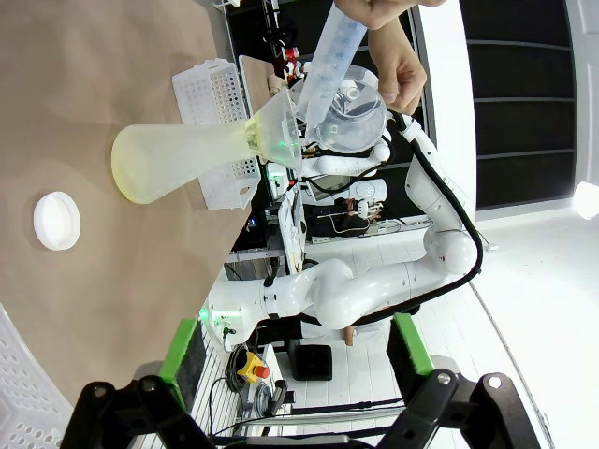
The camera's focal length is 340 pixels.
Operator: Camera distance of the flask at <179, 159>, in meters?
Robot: 0.36m
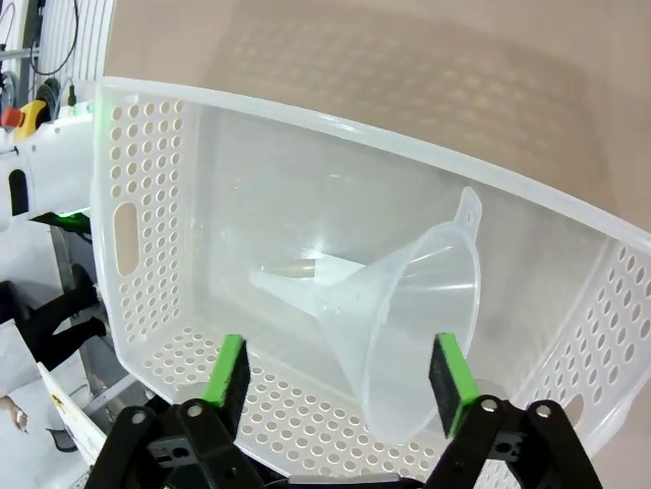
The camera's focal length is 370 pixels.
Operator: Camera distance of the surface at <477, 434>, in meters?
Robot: 0.09m
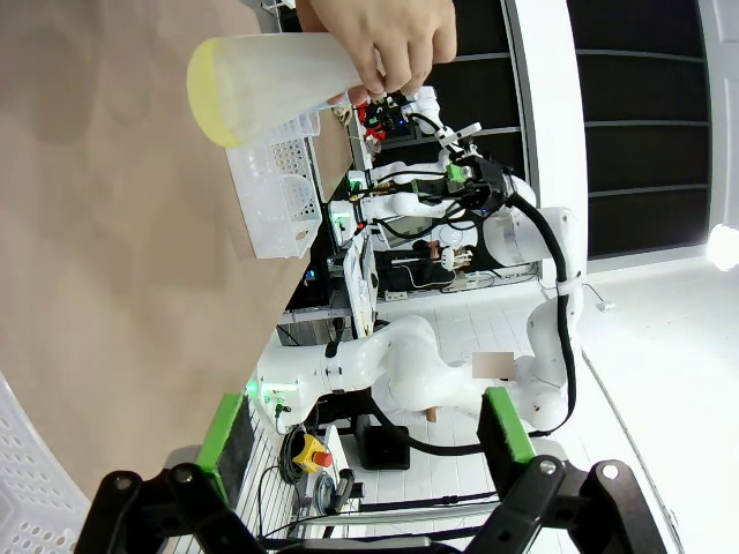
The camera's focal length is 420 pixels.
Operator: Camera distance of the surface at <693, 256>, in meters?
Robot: 4.43m
